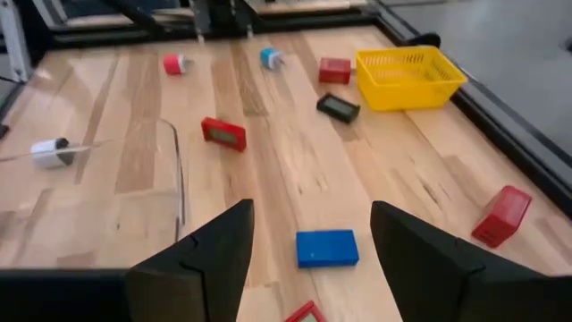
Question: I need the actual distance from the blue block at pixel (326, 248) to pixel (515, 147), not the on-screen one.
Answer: 32.6cm

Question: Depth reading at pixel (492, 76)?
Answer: 233.5cm

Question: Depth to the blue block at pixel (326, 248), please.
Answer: 30.1cm

